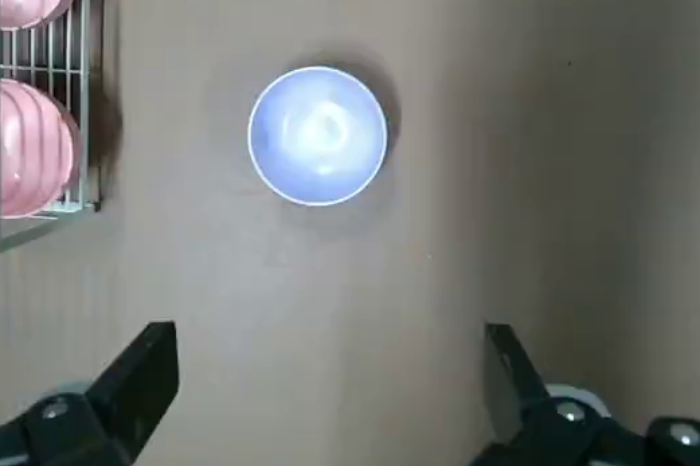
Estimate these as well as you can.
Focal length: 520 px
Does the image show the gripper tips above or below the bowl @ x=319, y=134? below
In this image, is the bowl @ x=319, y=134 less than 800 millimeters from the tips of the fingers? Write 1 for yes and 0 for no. 1
